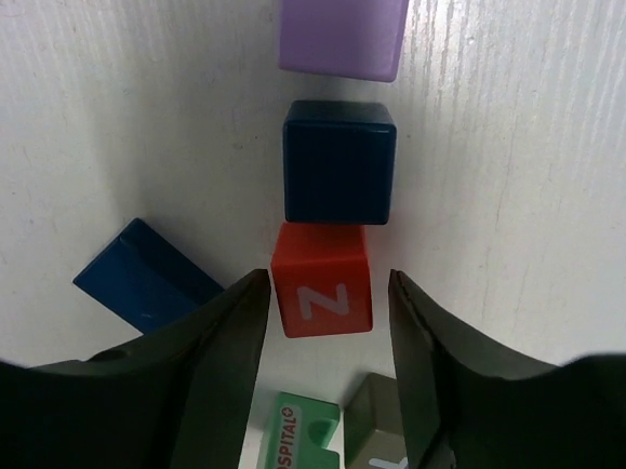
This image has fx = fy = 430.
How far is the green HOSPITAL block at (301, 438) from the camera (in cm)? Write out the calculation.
Real size ≈ 2.9 cm
Endpoints: (263, 438), (331, 439)
Apparent size = sqrt((331 - 263)^2 + (439 - 438)^2) = 68 px
Distance = focal length * real size / apparent size = 430 * 2.9 / 68 = 18.3 cm
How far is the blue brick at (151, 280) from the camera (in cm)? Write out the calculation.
Real size ≈ 3.1 cm
Endpoints: (121, 317), (177, 250)
Apparent size = sqrt((177 - 121)^2 + (317 - 250)^2) = 87 px
Distance = focal length * real size / apparent size = 430 * 3.1 / 87 = 15.3 cm
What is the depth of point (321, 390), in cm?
19.2
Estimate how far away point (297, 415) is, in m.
0.18
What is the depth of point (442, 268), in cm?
16.3
